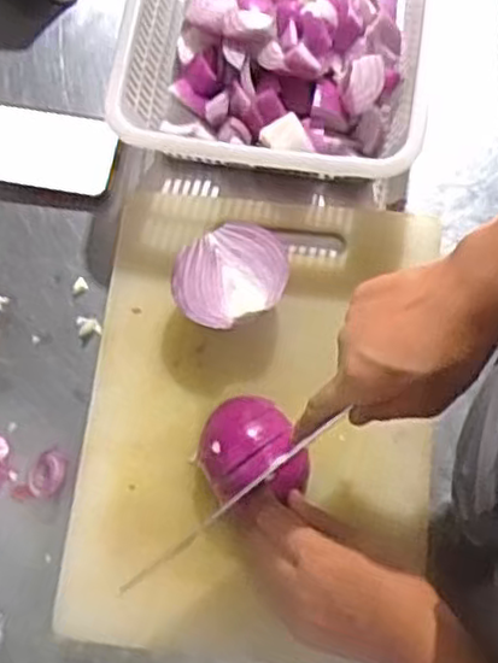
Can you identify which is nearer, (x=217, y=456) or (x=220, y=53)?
(x=217, y=456)

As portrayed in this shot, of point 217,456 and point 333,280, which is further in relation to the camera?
point 333,280

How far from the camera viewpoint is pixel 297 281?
2.242 ft

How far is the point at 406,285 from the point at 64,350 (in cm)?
31.8

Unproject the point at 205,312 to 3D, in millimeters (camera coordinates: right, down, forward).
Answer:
(-34, -15, 640)

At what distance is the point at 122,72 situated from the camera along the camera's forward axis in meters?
0.650

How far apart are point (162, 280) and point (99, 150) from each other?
0.444 ft

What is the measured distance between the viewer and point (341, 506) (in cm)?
63.7

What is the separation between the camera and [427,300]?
488mm

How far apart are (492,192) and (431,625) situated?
14.66 inches

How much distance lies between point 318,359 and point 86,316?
0.200 m

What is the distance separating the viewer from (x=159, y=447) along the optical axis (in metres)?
0.666

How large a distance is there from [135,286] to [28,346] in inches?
4.07

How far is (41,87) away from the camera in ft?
2.455

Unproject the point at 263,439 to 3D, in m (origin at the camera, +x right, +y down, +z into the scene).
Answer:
(0.011, 0.080, 0.624)

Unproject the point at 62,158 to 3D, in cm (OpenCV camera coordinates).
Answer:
(-16.5, -15.3, 71.6)

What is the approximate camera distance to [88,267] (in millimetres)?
706

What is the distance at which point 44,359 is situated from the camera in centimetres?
69.4

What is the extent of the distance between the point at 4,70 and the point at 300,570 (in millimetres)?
513

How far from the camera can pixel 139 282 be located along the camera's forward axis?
0.689 meters

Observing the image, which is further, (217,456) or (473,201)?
(473,201)
